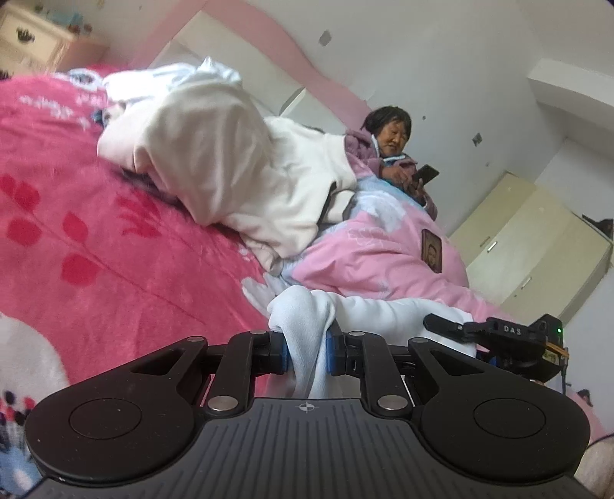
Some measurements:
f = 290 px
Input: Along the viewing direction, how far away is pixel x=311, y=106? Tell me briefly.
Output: 1184 mm from the camera.
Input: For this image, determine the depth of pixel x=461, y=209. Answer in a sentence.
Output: It's roughly 1837 mm from the lens.
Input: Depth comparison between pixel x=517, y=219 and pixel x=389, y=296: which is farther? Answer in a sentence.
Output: I'd go with pixel x=517, y=219.
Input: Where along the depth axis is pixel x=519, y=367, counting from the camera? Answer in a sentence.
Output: Pixel x=519, y=367 sits about 228 mm away.
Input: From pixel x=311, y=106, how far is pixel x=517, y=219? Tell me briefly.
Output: Looks like 1424 mm.
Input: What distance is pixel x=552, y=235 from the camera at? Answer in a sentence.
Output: It's roughly 1290 mm from the lens.
